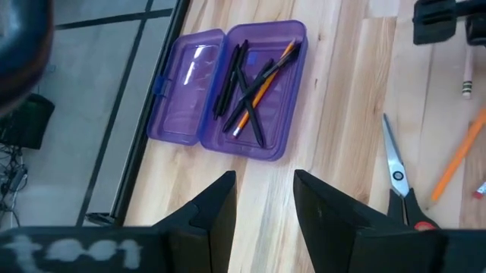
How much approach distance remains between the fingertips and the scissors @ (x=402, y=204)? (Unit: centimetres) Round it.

Only counting the approach direction, the scissors @ (x=402, y=204) is forward of the fingertip plane by 14 cm.

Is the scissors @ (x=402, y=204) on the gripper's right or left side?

The side of the gripper that the scissors @ (x=402, y=204) is on is the right.

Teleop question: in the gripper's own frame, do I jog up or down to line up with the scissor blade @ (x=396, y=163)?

For pointing at the scissor blade @ (x=396, y=163), the required vertical shift in the tool frame is down.

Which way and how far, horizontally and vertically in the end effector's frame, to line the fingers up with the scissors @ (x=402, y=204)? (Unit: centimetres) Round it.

To center the scissors @ (x=402, y=204) on the tool axis, the gripper moves 17 cm to the right and 11 cm down.

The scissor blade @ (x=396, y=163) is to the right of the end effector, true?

Yes.

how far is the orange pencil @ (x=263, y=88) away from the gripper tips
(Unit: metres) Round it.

The orange pencil @ (x=263, y=88) lies roughly 0.30 m from the fingertips.

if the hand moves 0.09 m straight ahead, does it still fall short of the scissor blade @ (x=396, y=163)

Yes.

